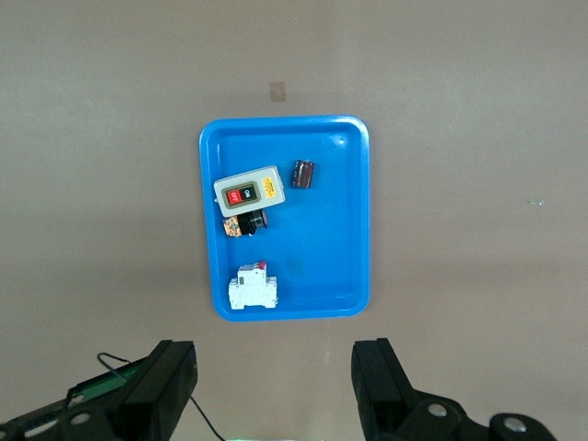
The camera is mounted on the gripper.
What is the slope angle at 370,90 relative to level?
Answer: about 0 degrees
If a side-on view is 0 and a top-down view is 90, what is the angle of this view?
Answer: about 79 degrees
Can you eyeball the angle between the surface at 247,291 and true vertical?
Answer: about 86 degrees
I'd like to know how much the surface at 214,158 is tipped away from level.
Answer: about 62 degrees
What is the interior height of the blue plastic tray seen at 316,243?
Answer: about 3.1 cm
